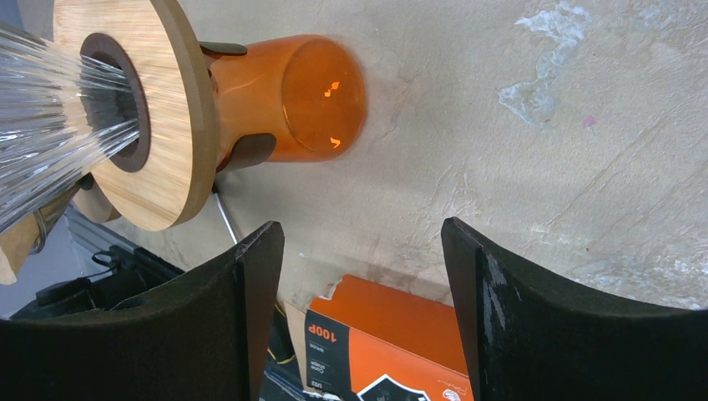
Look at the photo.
Relative to the camera, the spot at x=291, y=181 sits at a depth of 31.7 centimetres.
Relative to the camera, the spot at x=143, y=172 sits at a depth of 16.5 centimetres.
Relative to the camera, the spot at x=204, y=25 sits at a depth of 32.5 centimetres.
Relative to the camera, the spot at x=417, y=385 sits at a depth of 22.3 centimetres.
Relative to the camera, the spot at x=440, y=183 sits at a depth of 23.8 centimetres.
Relative to the camera, the spot at x=330, y=246 sits at a depth of 31.1 centimetres.
Measured from the camera, the spot at x=41, y=223 is 28.8 centimetres away.
From the spot at x=440, y=183 to the spot at x=41, y=223 it is 31.4 centimetres.
